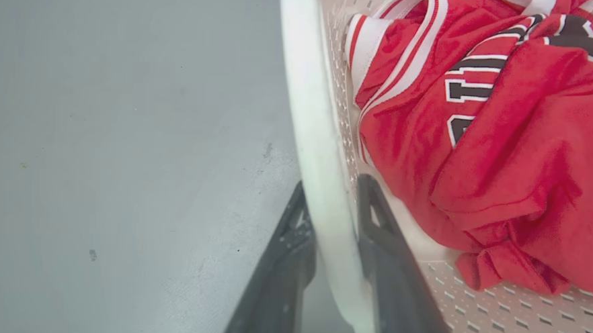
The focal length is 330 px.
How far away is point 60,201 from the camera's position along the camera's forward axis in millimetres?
329

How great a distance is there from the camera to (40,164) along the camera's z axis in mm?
332

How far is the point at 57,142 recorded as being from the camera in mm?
329

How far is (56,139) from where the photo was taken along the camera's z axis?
329mm

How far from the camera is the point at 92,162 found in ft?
1.061

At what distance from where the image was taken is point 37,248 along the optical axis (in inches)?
13.00

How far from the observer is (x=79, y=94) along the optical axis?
32.2cm
